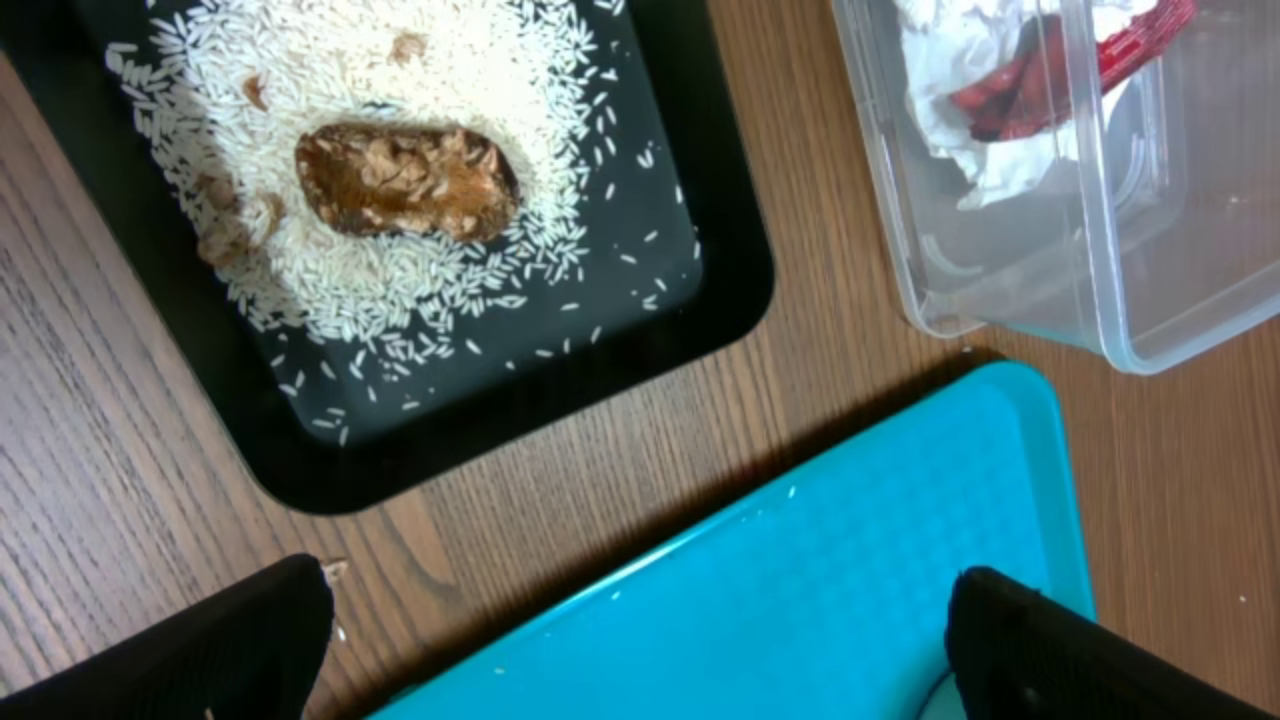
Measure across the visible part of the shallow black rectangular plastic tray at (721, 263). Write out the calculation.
Actual size ≈ 20.7 cm
Opposite edges: (127, 257), (771, 257)
Apparent size = 771 − 127 = 644 px
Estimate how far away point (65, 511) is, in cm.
21.4
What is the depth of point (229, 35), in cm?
20.0
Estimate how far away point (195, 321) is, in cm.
20.3
